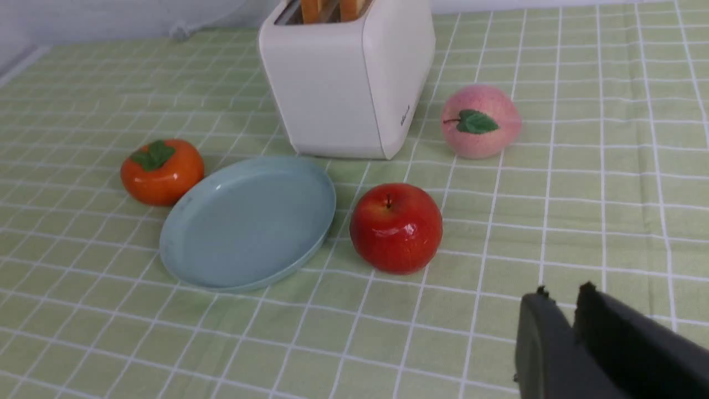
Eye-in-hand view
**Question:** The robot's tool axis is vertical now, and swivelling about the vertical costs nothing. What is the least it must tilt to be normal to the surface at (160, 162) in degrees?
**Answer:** 15

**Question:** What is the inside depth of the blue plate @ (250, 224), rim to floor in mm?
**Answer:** 15

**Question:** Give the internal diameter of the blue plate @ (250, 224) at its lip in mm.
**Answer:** 174

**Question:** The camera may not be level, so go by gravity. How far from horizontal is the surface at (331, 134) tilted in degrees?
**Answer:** 90

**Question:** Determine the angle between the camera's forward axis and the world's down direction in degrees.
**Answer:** 47

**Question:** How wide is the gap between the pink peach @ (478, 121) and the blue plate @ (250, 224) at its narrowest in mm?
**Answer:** 125

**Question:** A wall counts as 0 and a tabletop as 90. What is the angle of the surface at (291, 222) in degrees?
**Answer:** 87

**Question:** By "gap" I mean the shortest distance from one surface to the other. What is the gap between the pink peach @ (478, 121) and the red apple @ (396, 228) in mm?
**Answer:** 101

